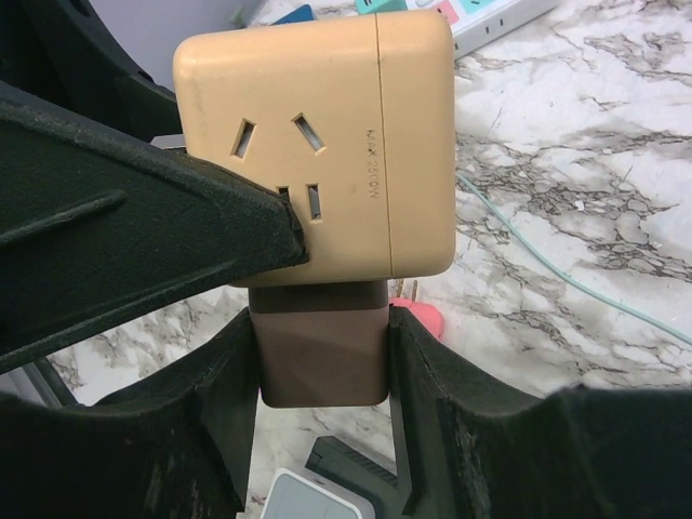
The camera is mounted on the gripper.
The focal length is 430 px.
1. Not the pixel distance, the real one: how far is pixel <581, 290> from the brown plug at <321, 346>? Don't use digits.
Two hundred thirty-eight millimetres.
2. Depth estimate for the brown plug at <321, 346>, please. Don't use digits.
One hundred twenty millimetres.
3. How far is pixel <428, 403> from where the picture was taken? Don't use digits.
Eighty millimetres.
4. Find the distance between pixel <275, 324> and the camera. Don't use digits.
One hundred twenty millimetres.
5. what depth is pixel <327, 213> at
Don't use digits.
Ninety-four millimetres.
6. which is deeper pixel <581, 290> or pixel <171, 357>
Pixel <171, 357>.
